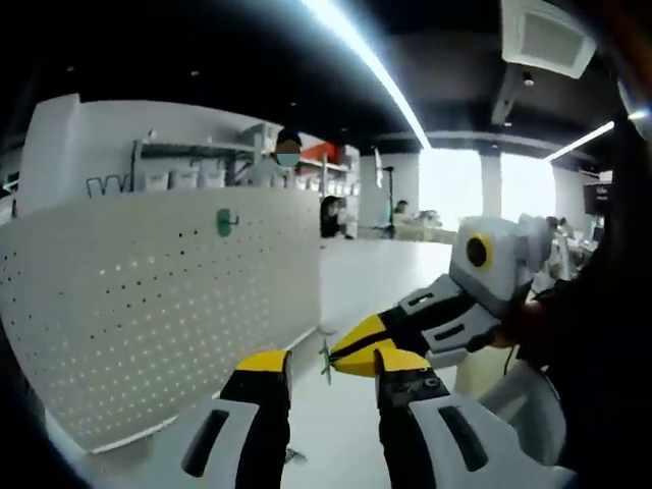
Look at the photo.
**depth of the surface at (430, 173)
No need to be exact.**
183 in or so.

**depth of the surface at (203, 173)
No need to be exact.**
73 in or so.

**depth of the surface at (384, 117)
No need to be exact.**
141 in or so.

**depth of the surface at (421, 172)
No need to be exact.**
187 in or so.

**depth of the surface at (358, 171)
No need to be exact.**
189 in or so.

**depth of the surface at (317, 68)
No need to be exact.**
80 in or so.

